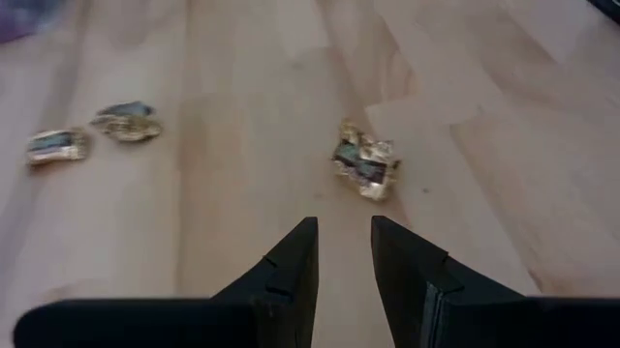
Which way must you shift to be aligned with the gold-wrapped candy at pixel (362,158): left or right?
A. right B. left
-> A. right
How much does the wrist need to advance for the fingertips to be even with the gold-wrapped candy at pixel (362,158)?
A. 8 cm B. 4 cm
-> A. 8 cm
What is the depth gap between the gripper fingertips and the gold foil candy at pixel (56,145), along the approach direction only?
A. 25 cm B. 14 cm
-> B. 14 cm
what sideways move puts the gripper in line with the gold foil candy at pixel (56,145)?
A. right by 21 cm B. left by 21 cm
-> B. left by 21 cm
